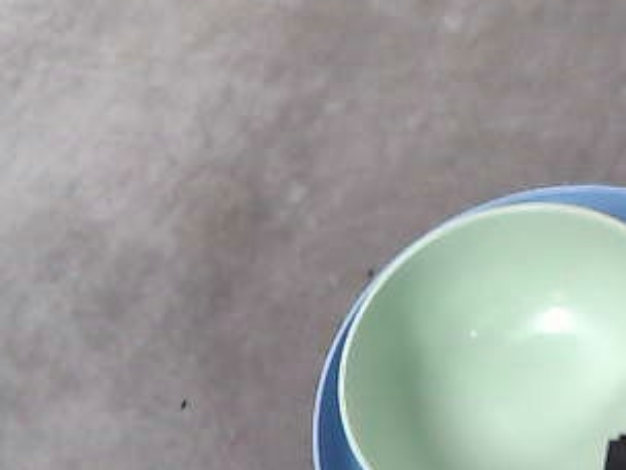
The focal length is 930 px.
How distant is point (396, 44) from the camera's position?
560 millimetres

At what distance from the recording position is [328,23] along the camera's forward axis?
1.973 ft

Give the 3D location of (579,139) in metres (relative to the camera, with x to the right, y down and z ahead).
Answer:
(0.130, -0.047, 0.461)

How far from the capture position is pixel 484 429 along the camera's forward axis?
400 mm

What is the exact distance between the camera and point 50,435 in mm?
523

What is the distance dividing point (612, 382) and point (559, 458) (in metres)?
0.039

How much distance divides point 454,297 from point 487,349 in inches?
1.08

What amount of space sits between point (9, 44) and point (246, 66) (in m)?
0.286

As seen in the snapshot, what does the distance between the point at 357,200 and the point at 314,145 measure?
57mm

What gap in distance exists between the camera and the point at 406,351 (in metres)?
0.406

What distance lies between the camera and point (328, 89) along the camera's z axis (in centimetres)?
56.7

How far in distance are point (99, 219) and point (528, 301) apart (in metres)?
0.308

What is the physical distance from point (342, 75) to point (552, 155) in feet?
0.509

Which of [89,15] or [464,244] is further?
[89,15]

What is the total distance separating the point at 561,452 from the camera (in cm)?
38.3

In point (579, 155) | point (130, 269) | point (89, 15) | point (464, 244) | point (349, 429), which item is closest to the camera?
point (349, 429)

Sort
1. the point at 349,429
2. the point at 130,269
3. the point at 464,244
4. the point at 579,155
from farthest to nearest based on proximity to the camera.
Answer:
the point at 130,269 > the point at 579,155 > the point at 464,244 > the point at 349,429

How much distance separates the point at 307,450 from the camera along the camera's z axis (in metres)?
0.440

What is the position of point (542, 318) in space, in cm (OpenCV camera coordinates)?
(10.0, 3.7, 41.3)

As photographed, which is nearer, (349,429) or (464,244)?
(349,429)

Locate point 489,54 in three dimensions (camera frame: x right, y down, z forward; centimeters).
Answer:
(9.7, -9.9, 51.9)

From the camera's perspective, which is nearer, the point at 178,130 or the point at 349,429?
the point at 349,429

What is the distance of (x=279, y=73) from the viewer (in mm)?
599
